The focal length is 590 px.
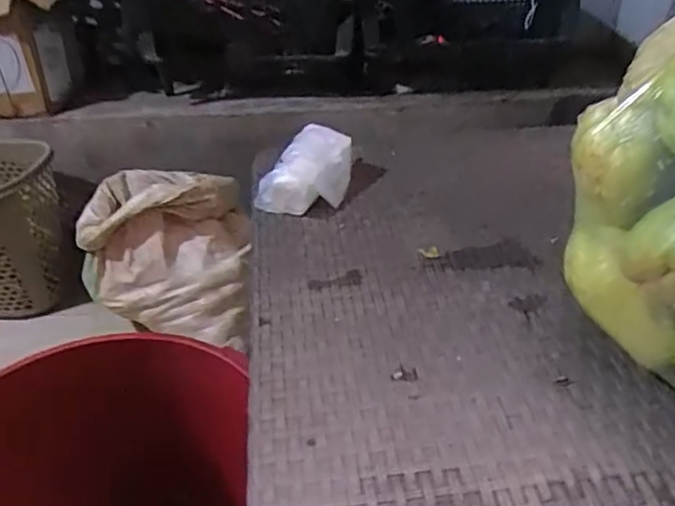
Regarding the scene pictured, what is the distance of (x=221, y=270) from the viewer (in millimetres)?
1346

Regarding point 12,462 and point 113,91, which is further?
point 113,91

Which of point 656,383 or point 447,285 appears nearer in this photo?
point 656,383

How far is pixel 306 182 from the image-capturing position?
2.213ft

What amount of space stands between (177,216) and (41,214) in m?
0.350

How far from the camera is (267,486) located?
0.409m

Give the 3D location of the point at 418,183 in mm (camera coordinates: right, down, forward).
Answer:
(97, -84, 711)

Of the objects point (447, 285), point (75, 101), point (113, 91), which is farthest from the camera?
point (113, 91)

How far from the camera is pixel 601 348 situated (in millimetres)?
500

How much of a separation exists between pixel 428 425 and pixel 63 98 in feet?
4.471

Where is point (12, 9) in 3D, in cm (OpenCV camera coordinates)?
(-74.3, -55.6, 135.2)

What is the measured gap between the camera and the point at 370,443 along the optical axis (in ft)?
1.430

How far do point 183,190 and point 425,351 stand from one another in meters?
0.966

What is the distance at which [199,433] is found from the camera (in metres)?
0.745

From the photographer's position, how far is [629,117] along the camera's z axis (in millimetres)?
415

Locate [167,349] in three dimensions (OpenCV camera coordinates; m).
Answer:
(-0.214, 0.121, 0.744)

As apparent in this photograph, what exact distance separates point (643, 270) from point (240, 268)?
1078mm

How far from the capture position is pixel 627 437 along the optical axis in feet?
1.428

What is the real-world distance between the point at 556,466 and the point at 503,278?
206 mm

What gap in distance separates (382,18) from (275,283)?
118.0 centimetres

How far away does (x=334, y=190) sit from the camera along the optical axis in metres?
0.691

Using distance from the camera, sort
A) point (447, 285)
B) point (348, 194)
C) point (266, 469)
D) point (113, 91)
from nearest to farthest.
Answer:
point (266, 469), point (447, 285), point (348, 194), point (113, 91)
